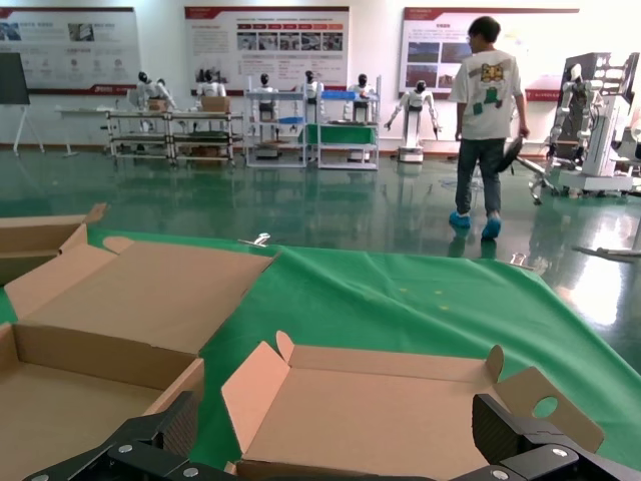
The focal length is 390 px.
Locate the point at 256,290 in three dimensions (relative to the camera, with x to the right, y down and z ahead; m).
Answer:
(-0.110, 0.081, 0.663)

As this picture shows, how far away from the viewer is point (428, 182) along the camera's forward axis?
4598 millimetres

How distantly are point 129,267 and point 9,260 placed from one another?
0.807ft

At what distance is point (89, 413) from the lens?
387 millimetres

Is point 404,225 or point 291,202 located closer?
point 404,225

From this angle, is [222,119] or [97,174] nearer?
[97,174]

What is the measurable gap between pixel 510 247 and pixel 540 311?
8.040 feet

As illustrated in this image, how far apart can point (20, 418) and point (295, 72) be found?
5823mm

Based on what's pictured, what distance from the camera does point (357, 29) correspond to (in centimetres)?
530.3

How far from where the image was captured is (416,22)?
5110 millimetres

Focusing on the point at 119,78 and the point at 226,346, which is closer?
the point at 226,346

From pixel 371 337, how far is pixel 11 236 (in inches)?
28.66

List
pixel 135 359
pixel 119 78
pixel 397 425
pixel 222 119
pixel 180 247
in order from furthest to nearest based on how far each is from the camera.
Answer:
pixel 119 78
pixel 222 119
pixel 180 247
pixel 135 359
pixel 397 425

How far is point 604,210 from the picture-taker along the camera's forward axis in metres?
3.859

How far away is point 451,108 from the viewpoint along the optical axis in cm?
532.1

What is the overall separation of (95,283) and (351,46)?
562.7 cm

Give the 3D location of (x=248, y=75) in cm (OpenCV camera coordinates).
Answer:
(-107.2, -242.6, 569.8)

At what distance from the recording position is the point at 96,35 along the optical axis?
5.704 m

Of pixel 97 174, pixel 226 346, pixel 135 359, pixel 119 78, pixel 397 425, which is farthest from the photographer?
pixel 119 78

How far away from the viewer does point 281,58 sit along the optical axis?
5562mm

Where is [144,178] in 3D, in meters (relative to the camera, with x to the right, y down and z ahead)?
(-2.078, -0.739, 4.568)

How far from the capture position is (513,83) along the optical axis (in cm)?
254.9

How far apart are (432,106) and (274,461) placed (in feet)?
16.683
